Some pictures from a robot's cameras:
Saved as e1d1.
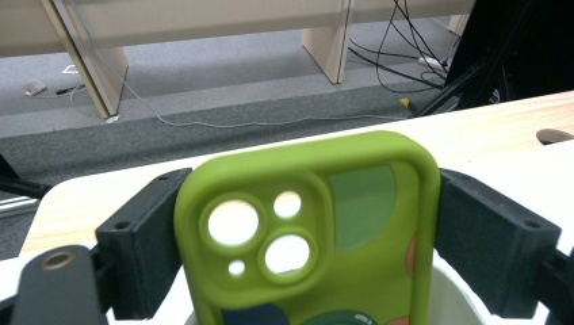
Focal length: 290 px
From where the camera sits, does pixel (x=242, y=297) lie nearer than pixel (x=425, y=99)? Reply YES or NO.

YES

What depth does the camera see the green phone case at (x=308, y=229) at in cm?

From the lens, the green phone case at (x=308, y=229) is about 7.4 centimetres away.

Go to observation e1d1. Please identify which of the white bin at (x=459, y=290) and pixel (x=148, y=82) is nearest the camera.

From the camera's viewpoint, the closer of the white bin at (x=459, y=290) and pixel (x=148, y=82) is the white bin at (x=459, y=290).

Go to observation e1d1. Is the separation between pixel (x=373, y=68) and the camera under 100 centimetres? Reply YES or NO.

NO

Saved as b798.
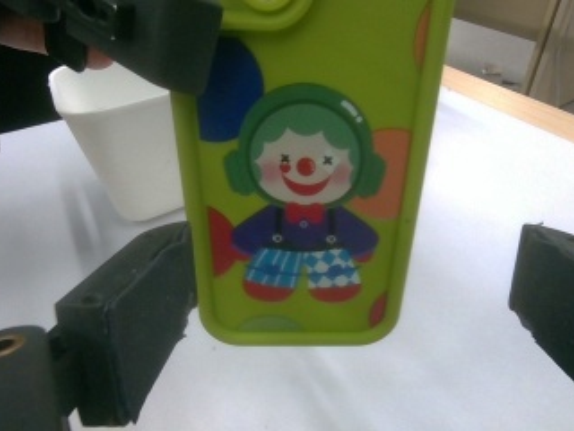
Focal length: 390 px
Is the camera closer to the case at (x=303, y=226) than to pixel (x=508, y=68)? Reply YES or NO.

YES

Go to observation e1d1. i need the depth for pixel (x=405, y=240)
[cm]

Pixel (x=405, y=240) has a depth from the camera of 7.9 centimetres.

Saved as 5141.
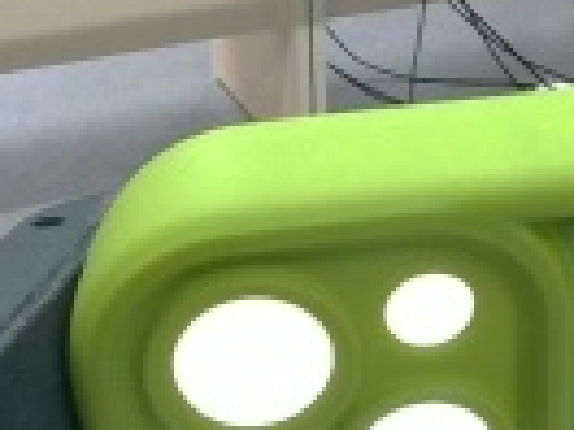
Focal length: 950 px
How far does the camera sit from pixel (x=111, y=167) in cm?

The range from the camera to pixel (x=111, y=167) is 201.4 centimetres.

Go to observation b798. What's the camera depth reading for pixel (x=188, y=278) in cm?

By my estimate, pixel (x=188, y=278) is 9.3 centimetres from the camera.

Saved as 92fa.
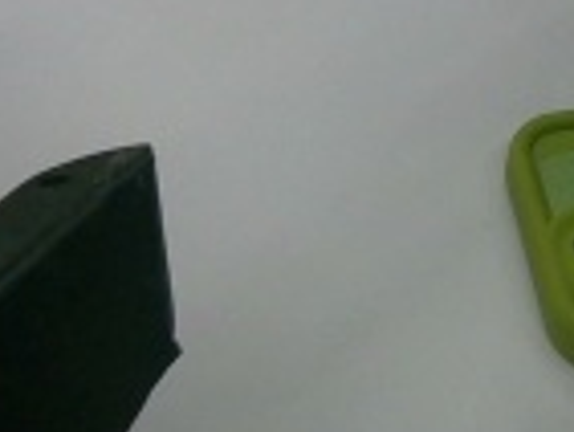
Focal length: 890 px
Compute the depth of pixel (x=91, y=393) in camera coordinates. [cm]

Pixel (x=91, y=393) is at a depth of 8.6 centimetres.

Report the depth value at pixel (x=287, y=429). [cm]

Pixel (x=287, y=429) lies at roughly 20.3 centimetres from the camera.

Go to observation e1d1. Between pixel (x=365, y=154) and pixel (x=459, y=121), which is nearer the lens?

Looking at pixel (x=459, y=121) and pixel (x=365, y=154), the camera sits closer to pixel (x=365, y=154).

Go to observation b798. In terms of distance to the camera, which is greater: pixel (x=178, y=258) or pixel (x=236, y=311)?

Between pixel (x=178, y=258) and pixel (x=236, y=311), the more distant from the lens is pixel (x=236, y=311).

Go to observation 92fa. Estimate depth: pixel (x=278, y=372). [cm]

The z-distance from the camera to pixel (x=278, y=372) is 21.3 centimetres.

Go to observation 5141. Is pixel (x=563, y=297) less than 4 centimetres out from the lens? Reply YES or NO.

NO

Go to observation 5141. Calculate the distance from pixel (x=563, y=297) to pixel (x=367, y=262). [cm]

Pixel (x=563, y=297) and pixel (x=367, y=262) sit about 1.7 centimetres from each other.

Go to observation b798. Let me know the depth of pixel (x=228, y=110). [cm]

The photo places pixel (x=228, y=110) at a depth of 10.8 centimetres.

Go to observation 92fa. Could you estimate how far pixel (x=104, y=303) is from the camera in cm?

The z-distance from the camera to pixel (x=104, y=303) is 8.7 centimetres.

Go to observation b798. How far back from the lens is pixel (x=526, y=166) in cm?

Measured from the camera, pixel (x=526, y=166) is 32.0 centimetres away.

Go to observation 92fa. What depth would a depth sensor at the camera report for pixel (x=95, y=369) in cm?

The distance from the camera to pixel (x=95, y=369) is 8.7 centimetres.

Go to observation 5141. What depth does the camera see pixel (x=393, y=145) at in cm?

The range from the camera to pixel (x=393, y=145) is 7.9 centimetres.

